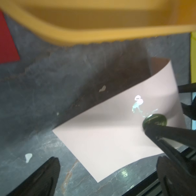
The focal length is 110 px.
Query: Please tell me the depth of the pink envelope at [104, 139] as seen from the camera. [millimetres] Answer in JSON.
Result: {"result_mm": 139}
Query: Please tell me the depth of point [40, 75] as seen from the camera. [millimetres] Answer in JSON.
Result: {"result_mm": 125}
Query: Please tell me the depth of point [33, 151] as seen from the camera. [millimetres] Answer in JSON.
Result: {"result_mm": 135}
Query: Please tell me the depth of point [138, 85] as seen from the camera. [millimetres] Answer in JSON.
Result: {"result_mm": 119}
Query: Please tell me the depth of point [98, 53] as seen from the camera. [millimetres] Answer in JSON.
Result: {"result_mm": 143}
